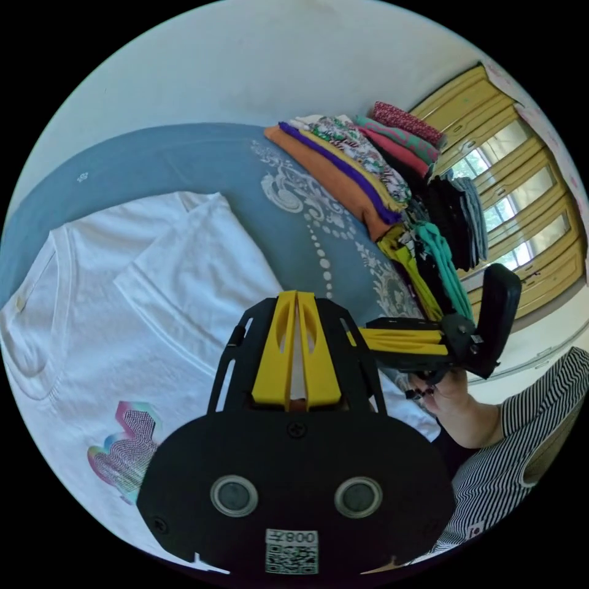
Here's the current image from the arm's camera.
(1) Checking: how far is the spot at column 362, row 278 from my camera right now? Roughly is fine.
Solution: Roughly 286mm from the viewpoint.
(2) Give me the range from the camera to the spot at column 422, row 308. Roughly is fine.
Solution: Roughly 378mm.
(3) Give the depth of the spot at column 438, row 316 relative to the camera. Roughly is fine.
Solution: Maybe 355mm.
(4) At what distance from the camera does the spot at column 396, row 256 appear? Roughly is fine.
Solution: It's roughly 351mm from the lens.
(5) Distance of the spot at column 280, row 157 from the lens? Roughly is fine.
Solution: Maybe 304mm.
